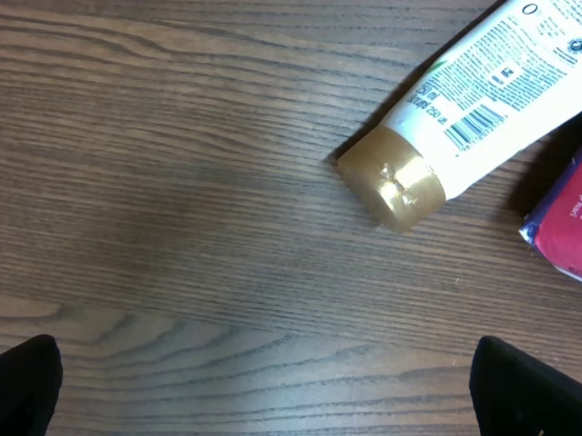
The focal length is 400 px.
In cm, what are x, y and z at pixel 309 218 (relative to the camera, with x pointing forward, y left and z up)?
(22.3, -1.0, 0.0)

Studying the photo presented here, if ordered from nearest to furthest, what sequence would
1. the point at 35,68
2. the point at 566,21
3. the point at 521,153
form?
the point at 566,21 < the point at 35,68 < the point at 521,153

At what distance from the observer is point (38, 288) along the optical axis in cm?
22.1

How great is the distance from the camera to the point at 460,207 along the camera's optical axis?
0.742 feet

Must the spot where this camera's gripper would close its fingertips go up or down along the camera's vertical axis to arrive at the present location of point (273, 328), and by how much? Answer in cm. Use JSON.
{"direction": "down", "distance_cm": 3.1}

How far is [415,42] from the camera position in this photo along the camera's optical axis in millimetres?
211

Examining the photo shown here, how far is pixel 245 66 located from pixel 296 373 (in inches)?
7.05

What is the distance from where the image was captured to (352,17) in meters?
0.207

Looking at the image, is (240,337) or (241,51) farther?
(240,337)

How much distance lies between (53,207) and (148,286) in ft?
0.230

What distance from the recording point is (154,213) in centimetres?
21.8

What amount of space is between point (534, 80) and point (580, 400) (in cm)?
15.7

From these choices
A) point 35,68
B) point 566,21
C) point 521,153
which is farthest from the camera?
point 521,153

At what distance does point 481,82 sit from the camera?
0.182m

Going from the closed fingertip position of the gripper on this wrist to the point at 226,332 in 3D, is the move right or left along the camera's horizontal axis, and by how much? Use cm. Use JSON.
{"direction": "left", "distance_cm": 3.0}

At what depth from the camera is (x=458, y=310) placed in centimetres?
23.6

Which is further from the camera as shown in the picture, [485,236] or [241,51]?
[485,236]

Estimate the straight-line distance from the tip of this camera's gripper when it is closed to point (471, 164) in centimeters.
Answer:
13.1

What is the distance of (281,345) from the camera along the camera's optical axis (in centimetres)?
23.4

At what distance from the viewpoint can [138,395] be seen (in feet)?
0.769

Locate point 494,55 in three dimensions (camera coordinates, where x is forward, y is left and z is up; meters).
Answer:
(0.185, -0.092, 0.074)

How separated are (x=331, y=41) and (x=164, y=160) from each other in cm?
11.0

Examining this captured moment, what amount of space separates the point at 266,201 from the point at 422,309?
0.362 ft

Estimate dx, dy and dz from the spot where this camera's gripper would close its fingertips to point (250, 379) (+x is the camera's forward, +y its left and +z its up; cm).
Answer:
(14.2, 1.6, -6.4)

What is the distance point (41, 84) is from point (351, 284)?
0.205m

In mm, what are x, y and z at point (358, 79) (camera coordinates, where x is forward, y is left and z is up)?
(212, -35, 74)
